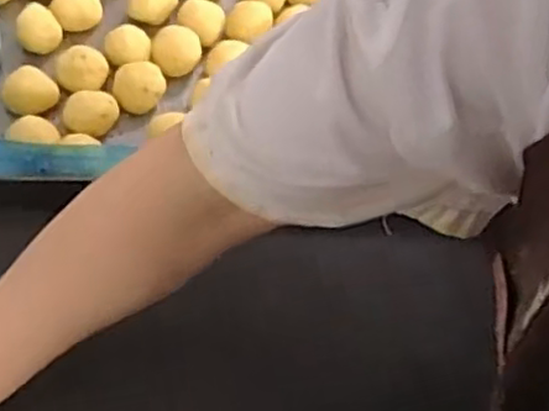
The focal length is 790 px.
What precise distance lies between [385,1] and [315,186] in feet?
0.299

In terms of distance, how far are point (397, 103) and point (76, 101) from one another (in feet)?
1.311

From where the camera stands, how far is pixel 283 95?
34.2 cm

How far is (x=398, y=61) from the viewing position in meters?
0.290

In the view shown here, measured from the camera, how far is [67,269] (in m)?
0.397

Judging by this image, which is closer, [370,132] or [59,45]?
[370,132]

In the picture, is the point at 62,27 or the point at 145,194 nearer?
the point at 145,194

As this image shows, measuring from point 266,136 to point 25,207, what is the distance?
0.935ft

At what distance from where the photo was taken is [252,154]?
0.349m

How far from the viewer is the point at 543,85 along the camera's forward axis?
0.283 meters

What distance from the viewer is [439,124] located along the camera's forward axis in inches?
11.80

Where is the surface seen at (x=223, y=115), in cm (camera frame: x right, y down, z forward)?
(-2.4, -4.2, 36.6)

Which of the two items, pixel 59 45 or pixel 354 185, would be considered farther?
pixel 59 45

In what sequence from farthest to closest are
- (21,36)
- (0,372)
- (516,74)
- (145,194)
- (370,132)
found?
(21,36) → (0,372) → (145,194) → (370,132) → (516,74)

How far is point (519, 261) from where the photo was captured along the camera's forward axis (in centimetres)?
34.5

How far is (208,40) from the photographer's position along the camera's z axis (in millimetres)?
703

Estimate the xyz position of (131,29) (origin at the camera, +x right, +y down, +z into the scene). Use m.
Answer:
(-0.125, -0.156, 0.682)

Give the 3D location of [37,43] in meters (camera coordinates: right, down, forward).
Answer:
(-0.209, -0.143, 0.677)

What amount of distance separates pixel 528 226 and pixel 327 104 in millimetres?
94

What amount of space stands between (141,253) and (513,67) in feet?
0.655

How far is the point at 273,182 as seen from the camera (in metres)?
0.353

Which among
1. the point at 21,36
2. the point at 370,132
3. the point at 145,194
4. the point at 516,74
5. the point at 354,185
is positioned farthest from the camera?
the point at 21,36

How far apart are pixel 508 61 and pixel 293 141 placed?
91 mm
